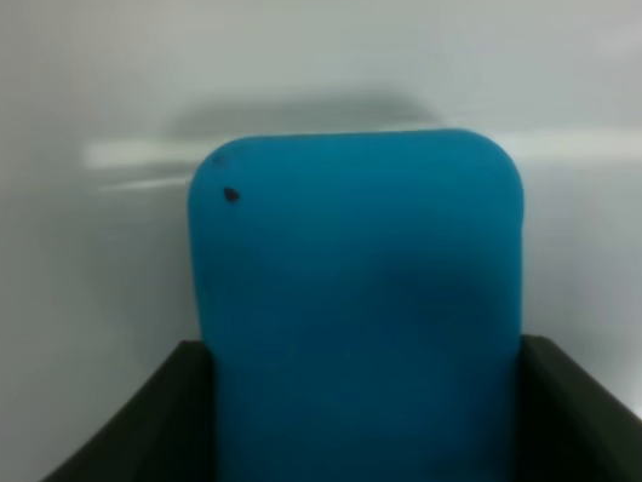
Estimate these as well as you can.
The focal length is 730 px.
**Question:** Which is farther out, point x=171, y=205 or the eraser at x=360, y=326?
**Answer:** point x=171, y=205

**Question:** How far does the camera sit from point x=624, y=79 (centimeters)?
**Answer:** ~14.3 centimeters

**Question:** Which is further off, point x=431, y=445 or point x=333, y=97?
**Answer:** point x=333, y=97

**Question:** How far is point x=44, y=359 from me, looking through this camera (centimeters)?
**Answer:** ~14.7 centimeters

